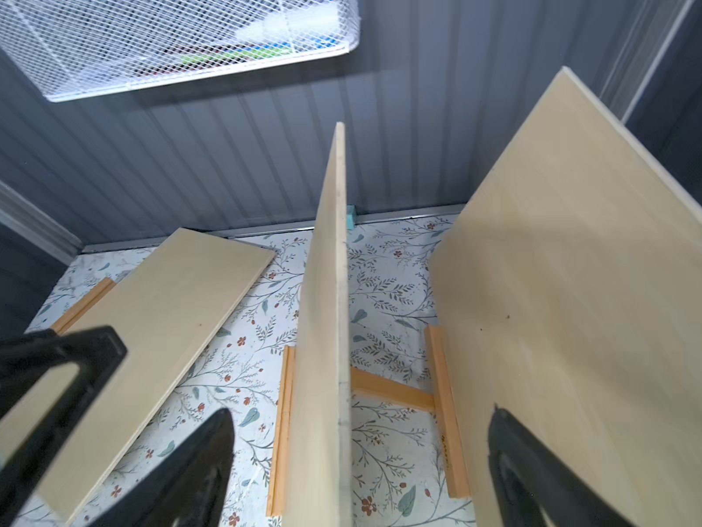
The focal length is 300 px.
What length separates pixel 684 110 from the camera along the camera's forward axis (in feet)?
1.156

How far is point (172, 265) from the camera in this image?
25.15 inches

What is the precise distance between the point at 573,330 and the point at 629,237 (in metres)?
0.074

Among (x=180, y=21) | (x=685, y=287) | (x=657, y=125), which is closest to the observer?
(x=685, y=287)

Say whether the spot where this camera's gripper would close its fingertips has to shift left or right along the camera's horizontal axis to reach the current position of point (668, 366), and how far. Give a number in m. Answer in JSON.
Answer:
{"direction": "right", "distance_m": 0.182}

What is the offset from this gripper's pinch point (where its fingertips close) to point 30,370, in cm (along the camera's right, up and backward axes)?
(-10.6, 1.8, -0.3)

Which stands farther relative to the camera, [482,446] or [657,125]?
[657,125]

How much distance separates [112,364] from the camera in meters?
0.118

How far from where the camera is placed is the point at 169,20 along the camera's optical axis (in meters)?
0.346

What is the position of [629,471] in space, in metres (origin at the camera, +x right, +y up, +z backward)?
(0.176, -0.121, -0.179)

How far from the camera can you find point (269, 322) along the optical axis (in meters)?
0.554

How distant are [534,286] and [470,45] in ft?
1.122

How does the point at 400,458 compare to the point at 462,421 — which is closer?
the point at 462,421

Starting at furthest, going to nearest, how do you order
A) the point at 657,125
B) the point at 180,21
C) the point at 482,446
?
the point at 657,125
the point at 180,21
the point at 482,446

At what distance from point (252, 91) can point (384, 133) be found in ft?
0.734

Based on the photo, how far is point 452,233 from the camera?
419mm

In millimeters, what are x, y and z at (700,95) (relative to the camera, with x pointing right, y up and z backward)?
(422, 189, -333)

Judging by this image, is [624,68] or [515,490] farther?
[624,68]

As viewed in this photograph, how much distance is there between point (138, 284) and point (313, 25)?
1.874 feet

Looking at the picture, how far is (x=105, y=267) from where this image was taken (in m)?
0.725

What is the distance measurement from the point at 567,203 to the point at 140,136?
661 millimetres

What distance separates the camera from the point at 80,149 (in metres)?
0.575

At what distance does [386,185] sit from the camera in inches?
23.87

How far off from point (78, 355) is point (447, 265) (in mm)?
393

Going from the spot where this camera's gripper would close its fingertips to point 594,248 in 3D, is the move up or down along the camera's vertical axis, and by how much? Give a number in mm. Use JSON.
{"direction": "up", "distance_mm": 60}

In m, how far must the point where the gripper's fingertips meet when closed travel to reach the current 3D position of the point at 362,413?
0.378

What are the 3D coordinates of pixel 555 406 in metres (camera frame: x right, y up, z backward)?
(0.166, -0.107, -0.233)
